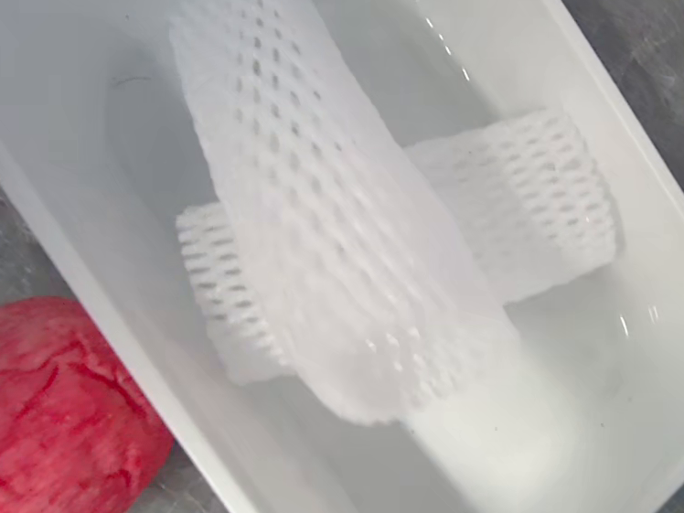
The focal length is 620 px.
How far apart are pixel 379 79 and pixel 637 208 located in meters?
0.117

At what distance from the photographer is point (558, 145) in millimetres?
208

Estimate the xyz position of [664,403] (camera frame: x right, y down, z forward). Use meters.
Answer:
(0.121, 0.052, 0.208)

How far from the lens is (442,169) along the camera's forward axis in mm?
224

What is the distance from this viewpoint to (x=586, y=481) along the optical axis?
226 millimetres

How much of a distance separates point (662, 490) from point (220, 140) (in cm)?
16.9

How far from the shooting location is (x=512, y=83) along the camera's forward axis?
0.228 metres

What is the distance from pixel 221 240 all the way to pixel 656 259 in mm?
148

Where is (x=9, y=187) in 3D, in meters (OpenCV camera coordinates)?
(-0.081, -0.015, 0.194)

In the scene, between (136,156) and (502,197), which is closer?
(502,197)

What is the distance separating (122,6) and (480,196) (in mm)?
133

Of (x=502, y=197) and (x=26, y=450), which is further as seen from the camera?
(x=502, y=197)

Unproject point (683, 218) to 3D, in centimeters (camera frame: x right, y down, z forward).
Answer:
(11.1, -1.3, 18.2)

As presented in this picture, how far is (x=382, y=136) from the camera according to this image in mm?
193

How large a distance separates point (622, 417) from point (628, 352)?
0.025 metres

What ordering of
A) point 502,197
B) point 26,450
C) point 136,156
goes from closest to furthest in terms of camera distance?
point 26,450 → point 502,197 → point 136,156

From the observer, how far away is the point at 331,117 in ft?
0.632

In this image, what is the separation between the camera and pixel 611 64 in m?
0.265

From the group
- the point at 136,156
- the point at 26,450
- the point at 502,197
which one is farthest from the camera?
the point at 136,156

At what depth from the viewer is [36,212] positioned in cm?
19.2

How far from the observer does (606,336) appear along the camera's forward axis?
0.778 ft

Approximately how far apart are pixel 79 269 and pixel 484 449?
146mm

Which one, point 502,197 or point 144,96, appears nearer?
point 502,197
